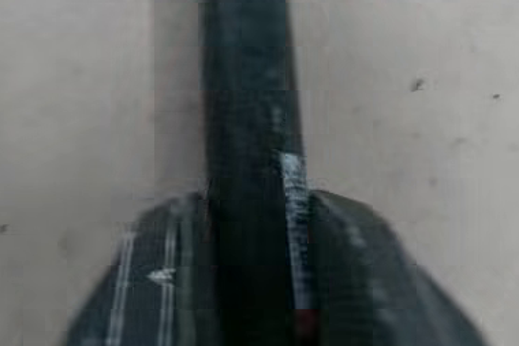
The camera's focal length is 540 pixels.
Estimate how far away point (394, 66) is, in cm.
11.9
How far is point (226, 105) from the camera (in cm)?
9.7
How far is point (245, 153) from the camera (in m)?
0.09
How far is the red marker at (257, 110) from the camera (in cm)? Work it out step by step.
True size: about 1.7 cm
Edge pixels: (205, 115), (298, 107)
Apparent size = sqrt((298 - 205)^2 + (115 - 107)^2) = 93 px
Distance = focal length * true size / apparent size = 540 * 1.7 / 93 = 9.9 cm
